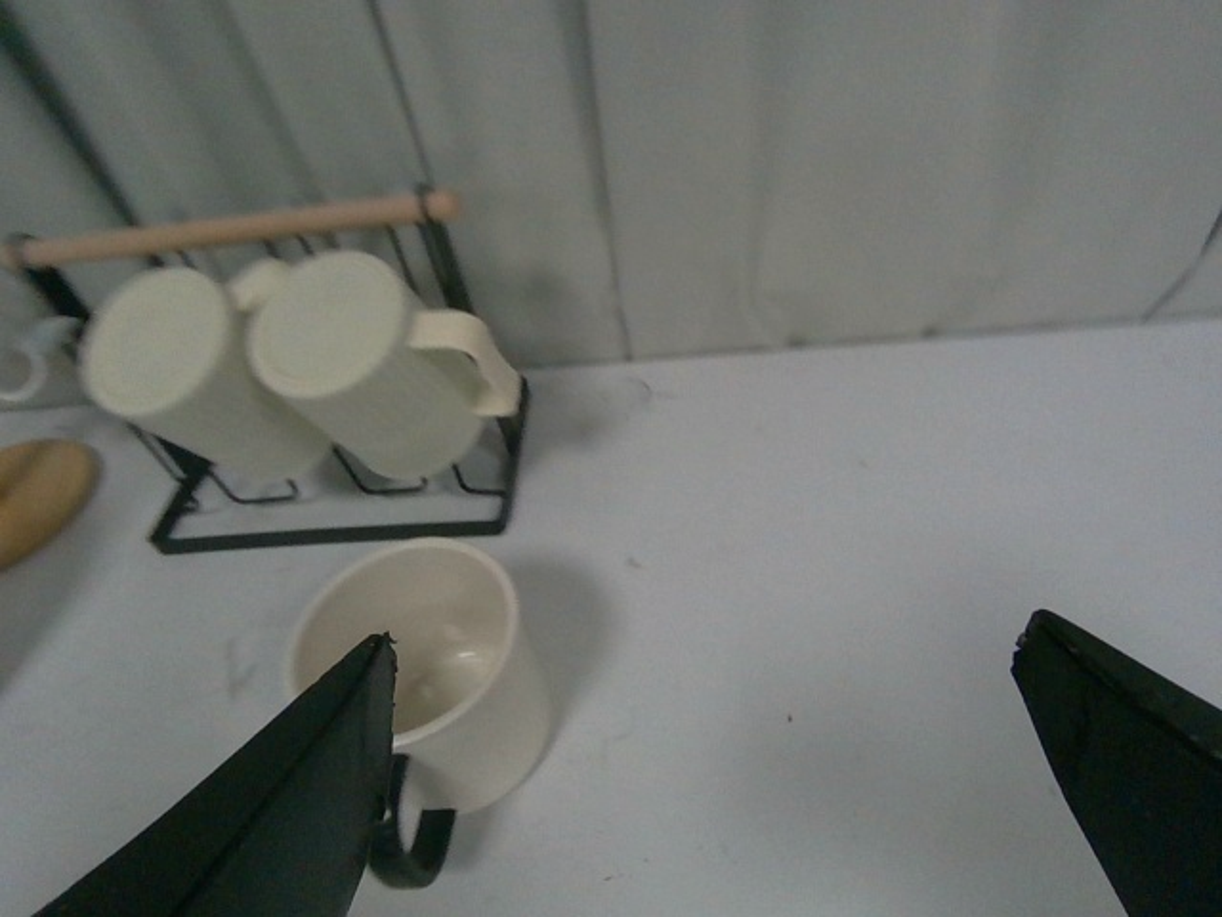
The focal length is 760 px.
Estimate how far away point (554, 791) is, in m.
0.335
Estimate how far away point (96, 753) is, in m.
0.379
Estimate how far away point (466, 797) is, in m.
0.321
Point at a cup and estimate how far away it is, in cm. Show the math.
Position in the image: (396, 377)
Endpoints: (285, 284), (476, 435)
Span in the image = sqrt((476 - 285)^2 + (435 - 284)^2) = 243 px
True span ≈ 11.6 cm
Distance = focal length * true span / span in the image = 760 * 11.6 / 243 = 36.3 cm
